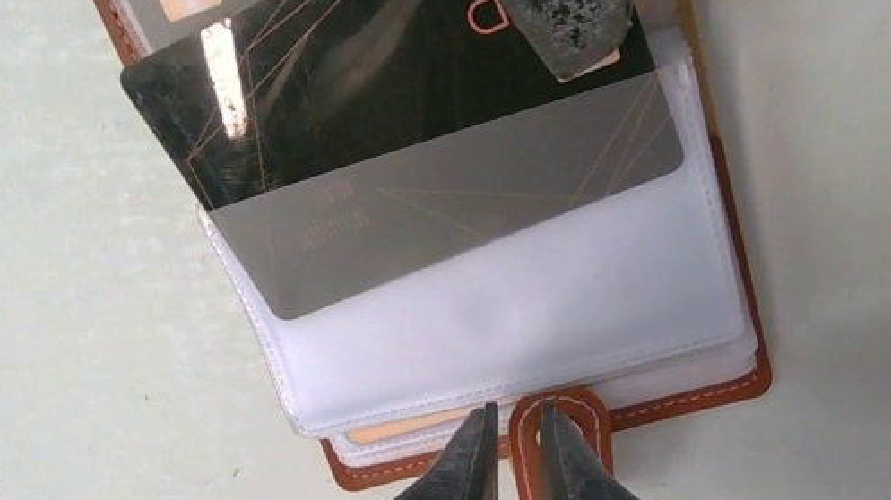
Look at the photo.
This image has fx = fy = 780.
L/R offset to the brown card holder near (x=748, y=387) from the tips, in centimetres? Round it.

5 right

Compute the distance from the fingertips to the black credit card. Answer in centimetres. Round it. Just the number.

6

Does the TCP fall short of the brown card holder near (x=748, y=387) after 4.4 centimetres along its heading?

no

